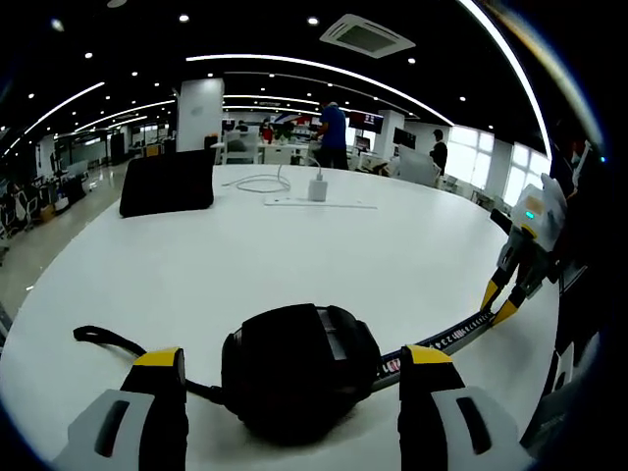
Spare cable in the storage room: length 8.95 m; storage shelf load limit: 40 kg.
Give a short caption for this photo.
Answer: Robot grippers around a black strapped item in an office
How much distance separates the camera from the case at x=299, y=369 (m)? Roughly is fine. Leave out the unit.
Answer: 0.07
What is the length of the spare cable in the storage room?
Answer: The spare cable is 8.95 m long.
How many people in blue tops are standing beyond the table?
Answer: There is one person in a blue top.
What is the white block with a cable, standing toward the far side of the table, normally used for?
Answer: It looks like a power adapter, which is used to charge or power electronic devices.
